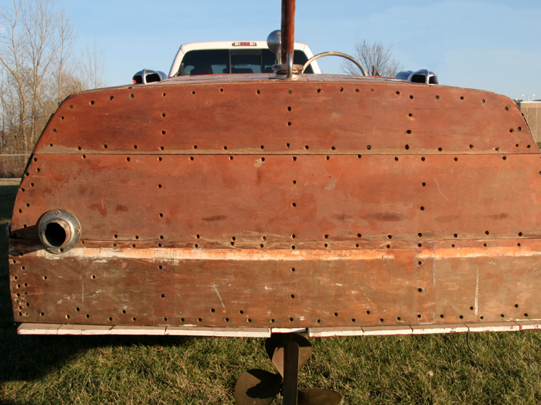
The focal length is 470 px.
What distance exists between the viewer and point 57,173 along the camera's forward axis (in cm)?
227

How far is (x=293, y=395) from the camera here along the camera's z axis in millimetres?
2511

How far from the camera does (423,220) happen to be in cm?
222

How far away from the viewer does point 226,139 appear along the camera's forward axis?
7.34 ft

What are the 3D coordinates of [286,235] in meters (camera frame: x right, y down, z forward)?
(0.08, 0.15, 2.24)

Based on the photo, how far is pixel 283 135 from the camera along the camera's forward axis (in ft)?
7.32

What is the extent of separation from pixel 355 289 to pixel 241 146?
0.87 meters

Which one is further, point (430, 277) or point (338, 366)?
point (338, 366)

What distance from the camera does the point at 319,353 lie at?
3634 mm

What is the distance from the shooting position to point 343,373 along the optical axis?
130 inches

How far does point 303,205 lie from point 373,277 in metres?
0.48

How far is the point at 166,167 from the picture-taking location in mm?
2258

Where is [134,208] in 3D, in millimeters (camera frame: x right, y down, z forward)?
(-645, 27, 2265)

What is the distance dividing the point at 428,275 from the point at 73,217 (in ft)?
5.60

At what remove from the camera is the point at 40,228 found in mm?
2166

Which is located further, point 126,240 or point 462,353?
point 462,353

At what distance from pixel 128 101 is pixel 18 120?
1372 inches

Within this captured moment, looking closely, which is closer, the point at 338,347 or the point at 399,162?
the point at 399,162

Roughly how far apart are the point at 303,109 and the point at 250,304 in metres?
0.97

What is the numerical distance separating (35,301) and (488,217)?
2208 millimetres

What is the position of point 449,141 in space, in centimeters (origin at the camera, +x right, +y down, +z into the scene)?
(85, -29, 221)
